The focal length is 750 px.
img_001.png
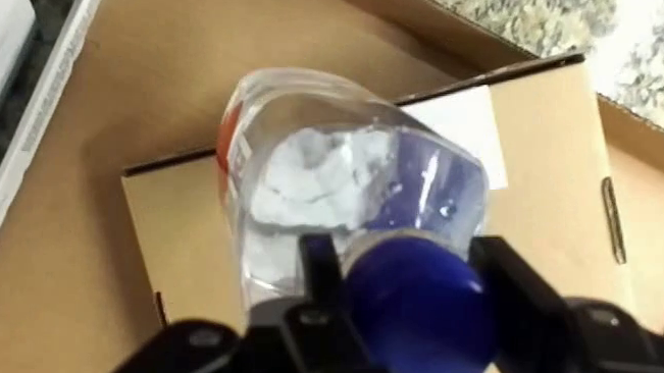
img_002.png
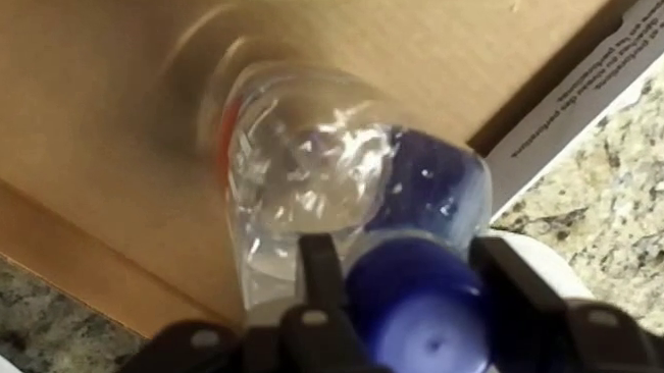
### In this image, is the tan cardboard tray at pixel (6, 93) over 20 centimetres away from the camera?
yes

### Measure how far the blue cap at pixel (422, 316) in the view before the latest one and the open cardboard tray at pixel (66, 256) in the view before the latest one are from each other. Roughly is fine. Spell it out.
twenty-six centimetres

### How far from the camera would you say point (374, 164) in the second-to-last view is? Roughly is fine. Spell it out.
nineteen centimetres

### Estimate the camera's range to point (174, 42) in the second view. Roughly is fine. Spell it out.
thirty-one centimetres

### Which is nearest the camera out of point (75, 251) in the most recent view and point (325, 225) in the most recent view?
point (325, 225) in the most recent view

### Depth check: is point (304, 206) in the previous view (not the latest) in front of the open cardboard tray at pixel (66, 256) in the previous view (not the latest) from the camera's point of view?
yes

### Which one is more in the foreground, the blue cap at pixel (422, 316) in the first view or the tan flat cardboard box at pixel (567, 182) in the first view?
the blue cap

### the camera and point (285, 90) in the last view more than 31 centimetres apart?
no

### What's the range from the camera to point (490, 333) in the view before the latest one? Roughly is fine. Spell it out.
fifteen centimetres

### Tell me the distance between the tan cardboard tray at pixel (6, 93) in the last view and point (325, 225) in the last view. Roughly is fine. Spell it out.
eighteen centimetres

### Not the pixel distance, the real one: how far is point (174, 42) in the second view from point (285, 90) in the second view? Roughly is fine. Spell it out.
nine centimetres

